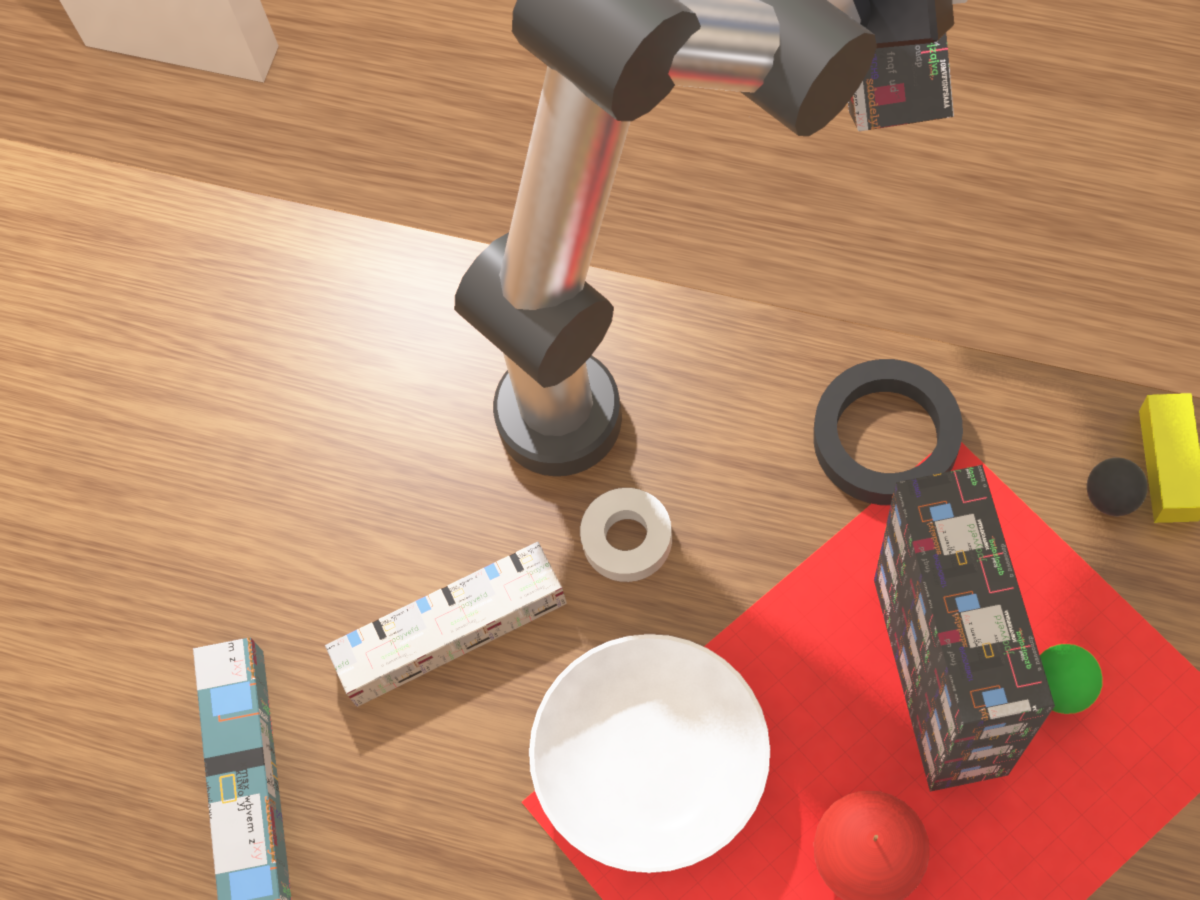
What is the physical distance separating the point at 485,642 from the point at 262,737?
173 mm

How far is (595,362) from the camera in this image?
4.401ft

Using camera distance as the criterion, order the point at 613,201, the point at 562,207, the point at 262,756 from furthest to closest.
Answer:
the point at 613,201, the point at 262,756, the point at 562,207

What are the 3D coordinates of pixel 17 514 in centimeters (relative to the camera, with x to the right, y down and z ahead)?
(-44.8, 5.0, 136.6)

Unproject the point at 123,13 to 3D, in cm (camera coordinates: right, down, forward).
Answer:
(-60.3, -55.2, 224.4)

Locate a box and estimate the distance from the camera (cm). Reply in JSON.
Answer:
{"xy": [446, 624], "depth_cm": 126.8}

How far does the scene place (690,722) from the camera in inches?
49.64

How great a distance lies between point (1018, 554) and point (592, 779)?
350 millimetres

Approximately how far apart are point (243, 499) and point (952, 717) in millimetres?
574

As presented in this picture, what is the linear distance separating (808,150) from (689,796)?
3.834 ft

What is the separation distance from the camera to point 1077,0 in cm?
227.0

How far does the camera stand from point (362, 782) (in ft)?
4.158

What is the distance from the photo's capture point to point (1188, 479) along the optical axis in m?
1.277

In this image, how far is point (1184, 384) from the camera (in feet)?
6.757

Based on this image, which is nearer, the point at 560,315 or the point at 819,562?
the point at 560,315

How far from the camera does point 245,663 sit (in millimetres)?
1267

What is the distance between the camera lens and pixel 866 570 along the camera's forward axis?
129.9 cm

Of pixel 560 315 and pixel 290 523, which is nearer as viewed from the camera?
pixel 560 315
